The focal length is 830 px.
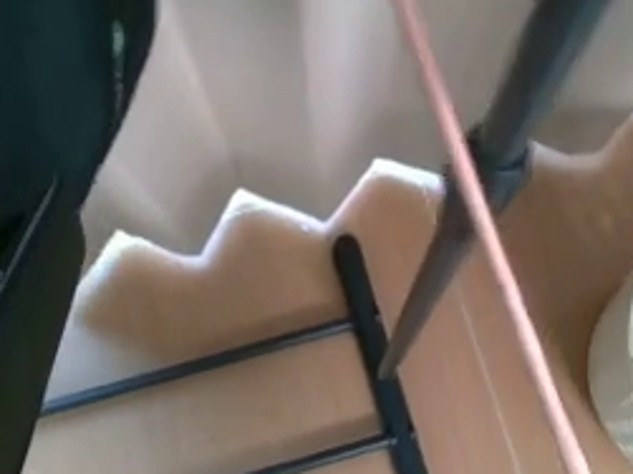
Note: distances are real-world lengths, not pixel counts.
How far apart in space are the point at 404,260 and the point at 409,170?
0.451 feet

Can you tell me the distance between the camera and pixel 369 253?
1159mm

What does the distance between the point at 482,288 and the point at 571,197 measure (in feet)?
0.618

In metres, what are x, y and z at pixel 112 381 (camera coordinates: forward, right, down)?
(1.112, -0.277, 0.194)

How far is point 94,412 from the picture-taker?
1.100 metres

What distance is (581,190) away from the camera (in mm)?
1175

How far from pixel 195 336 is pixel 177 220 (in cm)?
17.8

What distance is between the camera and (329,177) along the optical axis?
0.995 metres

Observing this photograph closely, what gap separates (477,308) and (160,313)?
1.439 ft

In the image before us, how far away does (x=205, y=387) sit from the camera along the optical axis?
3.637 ft

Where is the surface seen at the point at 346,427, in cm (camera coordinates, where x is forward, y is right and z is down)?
(108.8, 3.9, 25.0)

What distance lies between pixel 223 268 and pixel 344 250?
0.172 m

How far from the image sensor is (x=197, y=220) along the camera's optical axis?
1086mm

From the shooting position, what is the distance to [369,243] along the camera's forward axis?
3.817ft

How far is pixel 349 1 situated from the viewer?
630mm

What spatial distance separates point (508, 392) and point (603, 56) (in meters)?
0.459

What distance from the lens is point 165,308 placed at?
3.750ft

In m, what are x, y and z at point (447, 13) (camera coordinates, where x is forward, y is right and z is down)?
(0.707, 0.113, -0.194)
